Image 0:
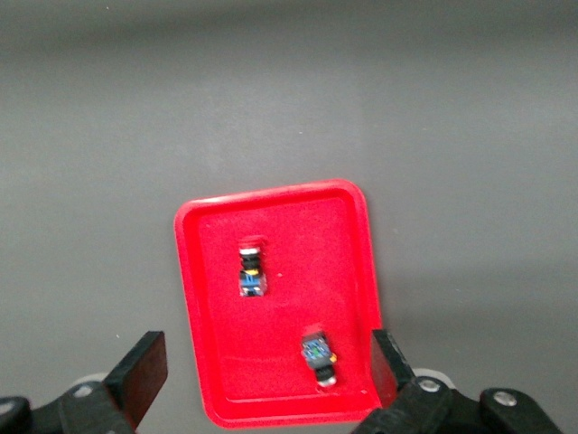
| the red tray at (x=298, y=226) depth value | 0.497m |
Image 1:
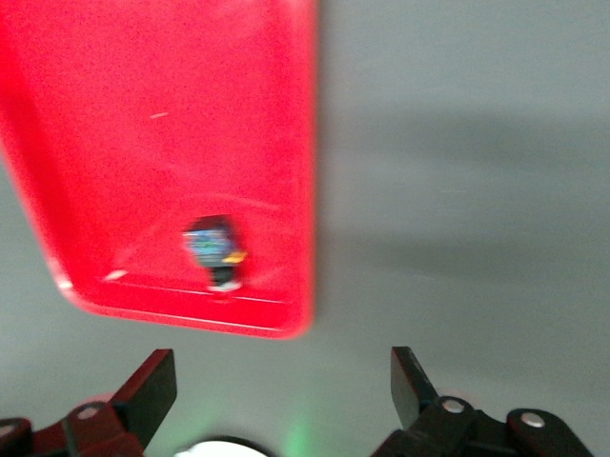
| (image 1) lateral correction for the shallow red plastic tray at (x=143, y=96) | 0.124m left |
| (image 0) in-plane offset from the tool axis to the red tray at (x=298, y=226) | 0.019m right, 0.025m up |
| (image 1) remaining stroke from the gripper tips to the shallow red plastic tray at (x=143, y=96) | 0.149m |
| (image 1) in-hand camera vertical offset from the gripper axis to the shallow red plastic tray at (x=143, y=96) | 0.161m up |
